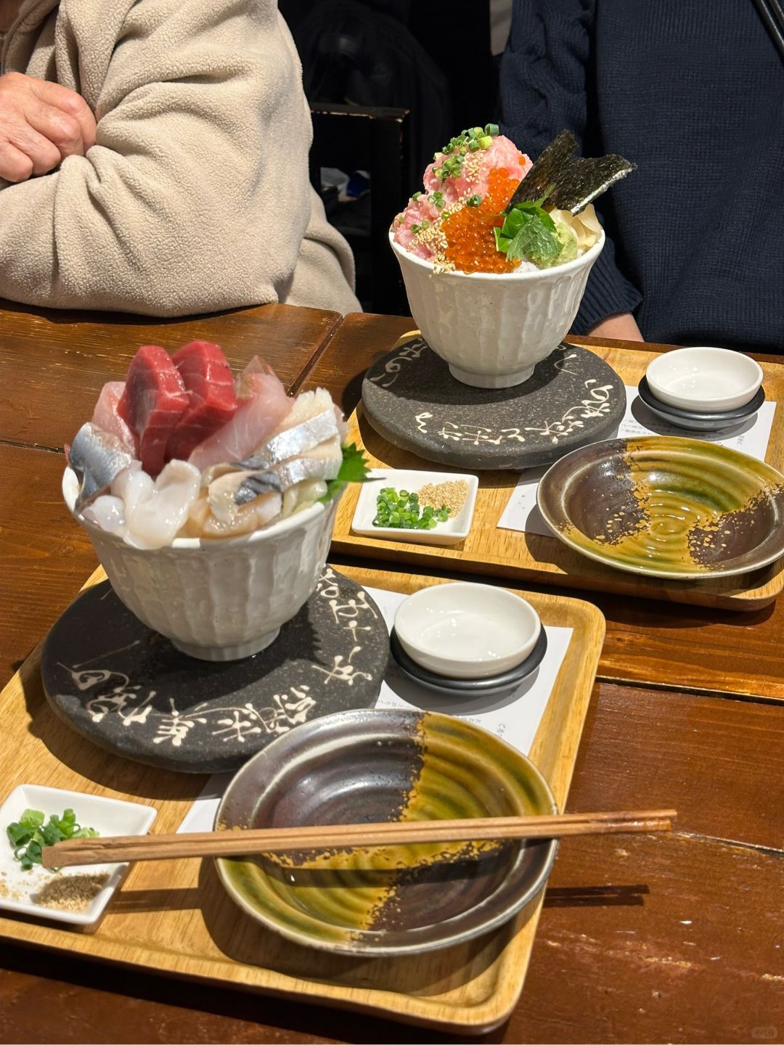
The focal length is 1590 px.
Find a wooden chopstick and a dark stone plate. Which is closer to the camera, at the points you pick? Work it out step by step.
Wooden chopstick: pixel (349, 835), depth ≈ 58.5 cm
Dark stone plate: pixel (207, 695), depth ≈ 66.8 cm
Comparison: 58.5 < 66.8
Answer: wooden chopstick
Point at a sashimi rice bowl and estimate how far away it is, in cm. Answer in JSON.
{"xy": [210, 494], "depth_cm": 60.2}
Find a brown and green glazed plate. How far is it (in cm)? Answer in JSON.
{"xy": [379, 792], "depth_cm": 62.9}
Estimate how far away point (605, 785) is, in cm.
64.6
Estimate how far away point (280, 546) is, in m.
0.623
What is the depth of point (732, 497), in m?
0.800
